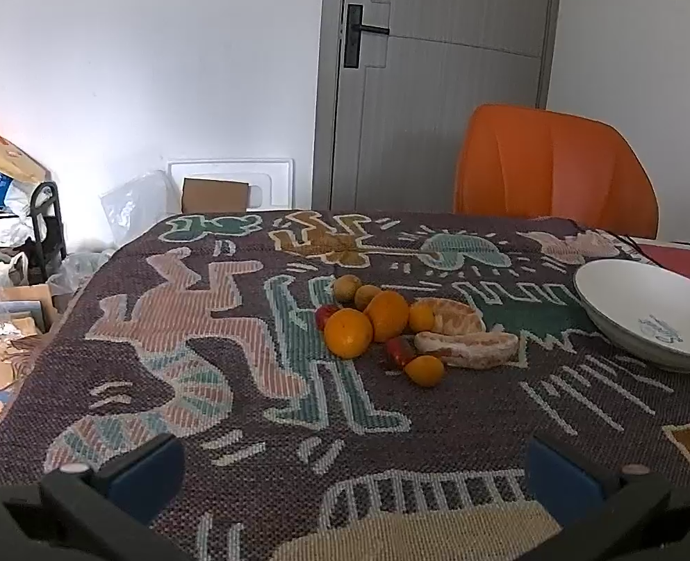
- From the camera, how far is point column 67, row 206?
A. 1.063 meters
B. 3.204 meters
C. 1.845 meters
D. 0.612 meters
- C.
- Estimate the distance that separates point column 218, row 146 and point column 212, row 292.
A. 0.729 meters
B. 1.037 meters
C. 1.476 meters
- C.
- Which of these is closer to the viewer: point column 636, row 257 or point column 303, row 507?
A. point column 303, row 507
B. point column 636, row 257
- A.
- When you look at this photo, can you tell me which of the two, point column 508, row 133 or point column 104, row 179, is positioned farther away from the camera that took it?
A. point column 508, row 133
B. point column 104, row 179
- B.
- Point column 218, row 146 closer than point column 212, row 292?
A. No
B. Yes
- A.
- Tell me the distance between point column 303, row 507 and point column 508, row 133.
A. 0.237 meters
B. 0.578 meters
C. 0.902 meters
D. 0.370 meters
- C.
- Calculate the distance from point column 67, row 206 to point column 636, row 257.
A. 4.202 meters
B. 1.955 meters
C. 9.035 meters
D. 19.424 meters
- B.
